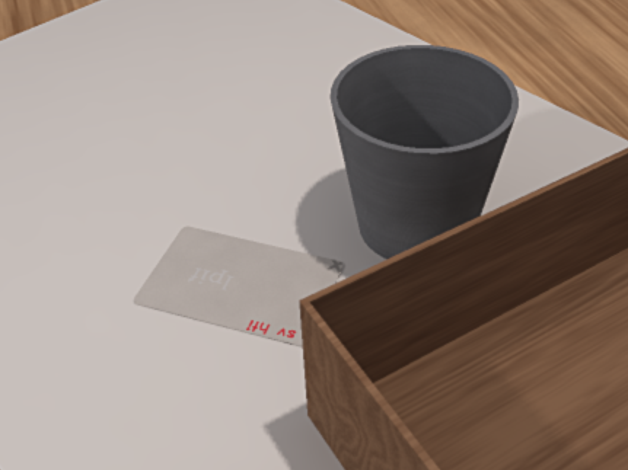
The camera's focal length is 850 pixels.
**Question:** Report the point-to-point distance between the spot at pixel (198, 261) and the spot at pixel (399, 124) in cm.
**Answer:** 12.1

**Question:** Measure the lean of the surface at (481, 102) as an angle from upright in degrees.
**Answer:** 9

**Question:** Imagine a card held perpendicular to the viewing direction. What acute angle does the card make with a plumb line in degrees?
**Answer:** 44

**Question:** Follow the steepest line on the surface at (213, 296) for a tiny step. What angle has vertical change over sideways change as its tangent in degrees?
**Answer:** 0

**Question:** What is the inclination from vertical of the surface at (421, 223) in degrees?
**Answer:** 9

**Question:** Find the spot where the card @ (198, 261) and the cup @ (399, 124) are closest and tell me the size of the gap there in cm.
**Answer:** 1.7

